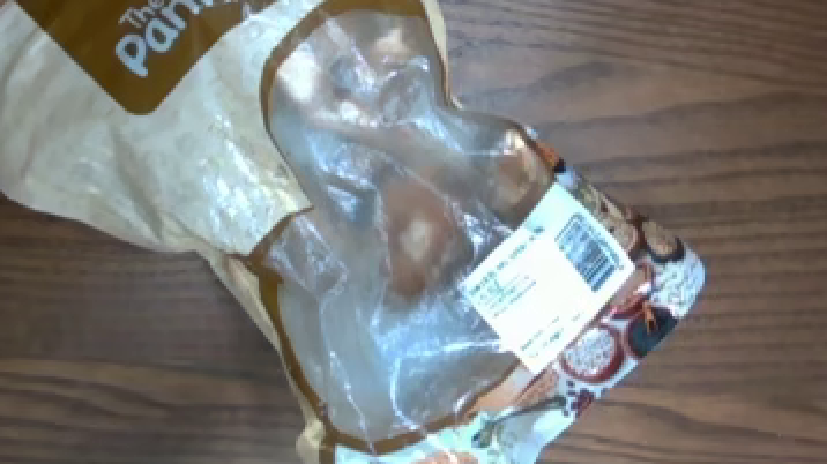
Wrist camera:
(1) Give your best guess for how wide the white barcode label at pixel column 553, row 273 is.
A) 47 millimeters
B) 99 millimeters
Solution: A
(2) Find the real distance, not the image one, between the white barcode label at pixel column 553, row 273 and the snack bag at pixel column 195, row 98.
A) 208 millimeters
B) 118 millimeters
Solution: B
